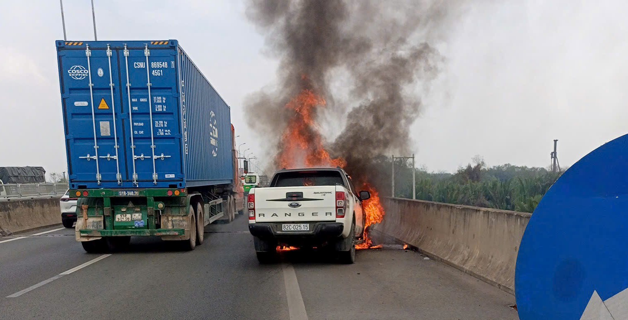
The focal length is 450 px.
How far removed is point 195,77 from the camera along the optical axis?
1127 centimetres

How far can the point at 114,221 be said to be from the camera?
31.0ft

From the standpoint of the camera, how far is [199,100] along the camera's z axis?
38.4ft

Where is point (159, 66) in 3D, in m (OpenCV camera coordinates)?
(-3.21, -1.95, 9.44)

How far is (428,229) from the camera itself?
9.34 meters

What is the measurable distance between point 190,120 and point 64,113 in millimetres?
2531

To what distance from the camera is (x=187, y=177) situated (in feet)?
32.3

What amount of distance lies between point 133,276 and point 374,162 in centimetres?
1182

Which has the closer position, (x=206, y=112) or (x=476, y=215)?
(x=476, y=215)

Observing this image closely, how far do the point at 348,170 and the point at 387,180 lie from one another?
61.5 inches

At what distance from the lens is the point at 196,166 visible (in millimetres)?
11039

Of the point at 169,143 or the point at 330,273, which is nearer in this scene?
the point at 330,273

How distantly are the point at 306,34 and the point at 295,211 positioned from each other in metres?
11.6

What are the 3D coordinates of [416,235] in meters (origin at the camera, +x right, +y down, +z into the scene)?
(2.23, 1.65, 9.87)

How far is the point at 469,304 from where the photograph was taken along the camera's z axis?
530cm

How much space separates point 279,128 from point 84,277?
43.9 feet

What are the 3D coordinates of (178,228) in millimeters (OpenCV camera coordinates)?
(-2851, 1436, 9578)

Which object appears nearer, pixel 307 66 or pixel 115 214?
pixel 115 214

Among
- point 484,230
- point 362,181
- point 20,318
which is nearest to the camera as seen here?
point 20,318

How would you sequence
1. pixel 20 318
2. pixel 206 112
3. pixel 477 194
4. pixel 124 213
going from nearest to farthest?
pixel 20 318 < pixel 124 213 < pixel 206 112 < pixel 477 194

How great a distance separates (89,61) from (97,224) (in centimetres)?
334

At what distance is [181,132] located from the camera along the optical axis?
9.60 m

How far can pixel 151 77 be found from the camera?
9422 millimetres
